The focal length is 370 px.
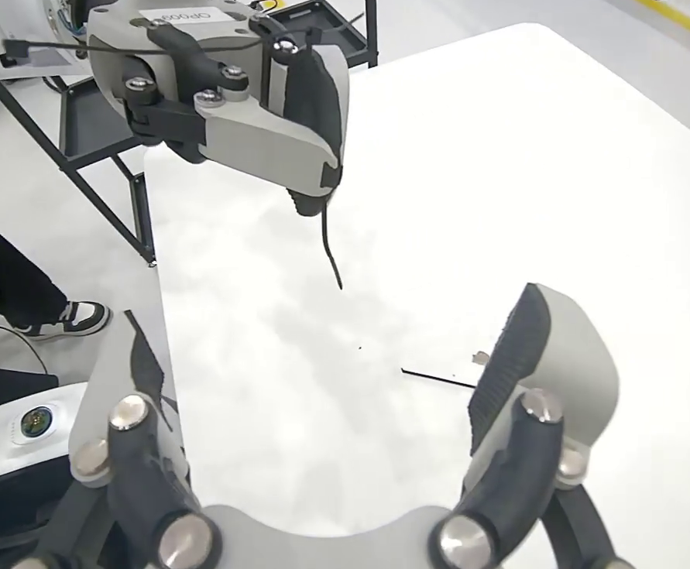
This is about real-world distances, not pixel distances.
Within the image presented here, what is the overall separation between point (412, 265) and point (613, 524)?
8.98 inches

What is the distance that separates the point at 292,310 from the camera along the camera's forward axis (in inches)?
12.95

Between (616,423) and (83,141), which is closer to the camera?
(616,423)

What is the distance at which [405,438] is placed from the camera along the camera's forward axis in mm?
274

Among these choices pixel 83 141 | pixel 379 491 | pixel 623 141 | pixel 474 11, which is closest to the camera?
pixel 379 491

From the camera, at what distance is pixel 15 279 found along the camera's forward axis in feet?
2.313

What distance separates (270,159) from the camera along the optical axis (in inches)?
5.05

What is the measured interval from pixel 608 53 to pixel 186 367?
1648 mm

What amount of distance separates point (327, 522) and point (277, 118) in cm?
24.7

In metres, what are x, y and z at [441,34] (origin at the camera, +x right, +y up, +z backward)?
(0.355, 0.937, -1.360)

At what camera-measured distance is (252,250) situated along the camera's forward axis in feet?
1.181

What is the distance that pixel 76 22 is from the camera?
16.3cm

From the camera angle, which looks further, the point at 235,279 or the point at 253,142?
the point at 235,279

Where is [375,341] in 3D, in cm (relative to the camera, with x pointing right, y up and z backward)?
(2.2, -4.8, -31.1)

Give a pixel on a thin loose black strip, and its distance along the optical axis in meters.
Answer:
(436, 378), 0.291 meters

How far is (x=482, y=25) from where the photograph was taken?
1.376 metres

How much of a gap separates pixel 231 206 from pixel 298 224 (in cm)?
7.4

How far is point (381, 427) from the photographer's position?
0.279 meters
